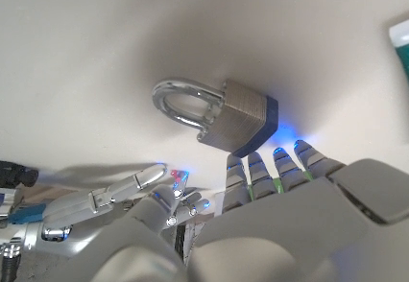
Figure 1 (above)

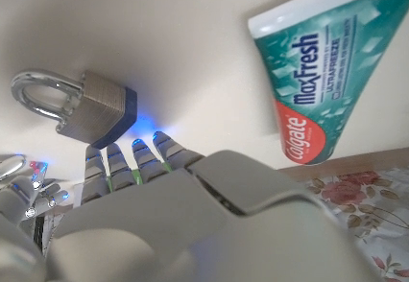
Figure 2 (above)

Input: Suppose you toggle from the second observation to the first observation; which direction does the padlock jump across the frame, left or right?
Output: right
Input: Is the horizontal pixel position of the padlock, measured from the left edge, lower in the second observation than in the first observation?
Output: yes
